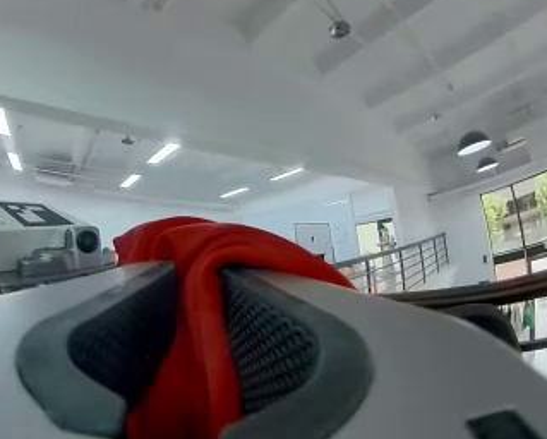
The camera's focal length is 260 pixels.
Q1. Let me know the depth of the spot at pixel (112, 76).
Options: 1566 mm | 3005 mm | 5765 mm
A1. 1566 mm

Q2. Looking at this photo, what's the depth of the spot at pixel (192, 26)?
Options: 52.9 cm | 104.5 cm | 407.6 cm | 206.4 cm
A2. 206.4 cm

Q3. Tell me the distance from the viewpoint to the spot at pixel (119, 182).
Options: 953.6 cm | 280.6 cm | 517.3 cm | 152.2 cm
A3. 517.3 cm

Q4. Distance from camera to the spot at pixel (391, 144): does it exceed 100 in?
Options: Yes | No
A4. Yes

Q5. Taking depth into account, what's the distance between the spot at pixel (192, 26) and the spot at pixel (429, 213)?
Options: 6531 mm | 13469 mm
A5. 6531 mm

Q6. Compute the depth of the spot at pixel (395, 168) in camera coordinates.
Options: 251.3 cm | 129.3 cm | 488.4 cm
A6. 488.4 cm

